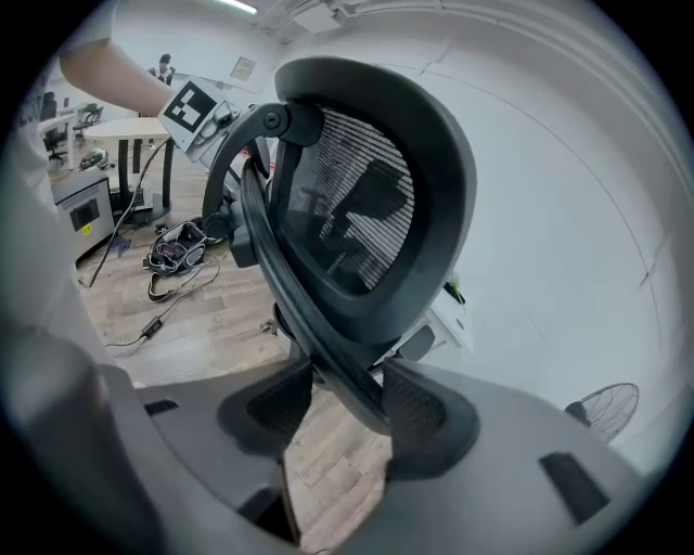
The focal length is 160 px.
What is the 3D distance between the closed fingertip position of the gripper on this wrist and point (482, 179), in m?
1.367

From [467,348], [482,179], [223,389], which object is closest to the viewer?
[223,389]

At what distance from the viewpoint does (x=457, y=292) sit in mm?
915

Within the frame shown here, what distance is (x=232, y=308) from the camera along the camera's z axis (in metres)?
0.878

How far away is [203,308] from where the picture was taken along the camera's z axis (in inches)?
29.99

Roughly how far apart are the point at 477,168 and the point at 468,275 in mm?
763

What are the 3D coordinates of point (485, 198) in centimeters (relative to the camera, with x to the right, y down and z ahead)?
(92.5, -52.1, 84.1)

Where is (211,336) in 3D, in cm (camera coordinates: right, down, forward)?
(-73.9, 33.0, 70.5)

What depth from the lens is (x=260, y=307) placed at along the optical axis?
100.1 centimetres

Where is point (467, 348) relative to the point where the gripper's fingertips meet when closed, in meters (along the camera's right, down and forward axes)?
(0.532, 0.264, 0.476)

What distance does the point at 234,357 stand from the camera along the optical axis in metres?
0.717

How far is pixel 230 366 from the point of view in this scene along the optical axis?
67.3 cm

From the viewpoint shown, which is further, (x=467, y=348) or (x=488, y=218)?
(x=488, y=218)

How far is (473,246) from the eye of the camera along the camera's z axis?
37.59 inches

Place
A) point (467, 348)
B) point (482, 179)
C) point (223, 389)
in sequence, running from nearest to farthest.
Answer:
point (223, 389) → point (467, 348) → point (482, 179)

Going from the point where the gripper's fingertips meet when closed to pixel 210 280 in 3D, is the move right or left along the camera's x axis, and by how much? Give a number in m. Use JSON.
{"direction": "left", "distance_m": 0.898}

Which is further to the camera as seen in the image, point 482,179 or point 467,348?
point 482,179

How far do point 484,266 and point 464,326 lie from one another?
20.60 inches

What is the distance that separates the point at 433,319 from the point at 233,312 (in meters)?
1.102

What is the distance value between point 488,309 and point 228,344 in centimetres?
167.5

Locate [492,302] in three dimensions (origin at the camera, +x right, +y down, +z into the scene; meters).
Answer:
(1.017, 0.189, 0.912)

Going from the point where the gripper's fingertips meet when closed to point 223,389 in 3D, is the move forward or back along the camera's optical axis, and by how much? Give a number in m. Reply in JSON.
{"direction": "back", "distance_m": 0.053}

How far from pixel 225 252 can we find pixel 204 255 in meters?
0.161

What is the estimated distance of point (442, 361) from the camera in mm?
1191

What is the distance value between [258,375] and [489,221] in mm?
1334

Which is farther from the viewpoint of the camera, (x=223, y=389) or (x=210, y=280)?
(x=210, y=280)

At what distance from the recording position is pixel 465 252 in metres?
0.993
